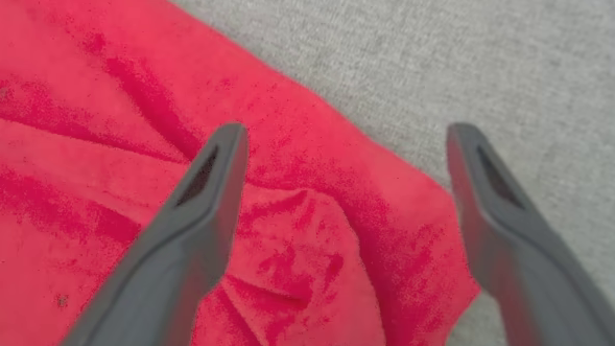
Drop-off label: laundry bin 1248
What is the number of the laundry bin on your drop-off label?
The laundry bin number is 1248.
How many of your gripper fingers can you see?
Two fingers.
What is the Euclidean distance between point (368, 194) and the point @ (300, 304)?
Close to 39 mm.
How far do you reckon point (150, 252) is from point (580, 209)?
Close to 138 mm.
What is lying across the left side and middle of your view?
It is a piece of soft, wrinkled red cloth.
How much distance separates the camera from the point @ (300, 304)?
The point @ (300, 304) sits about 159 mm away.
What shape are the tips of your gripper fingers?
They are narrow with rounded ends.
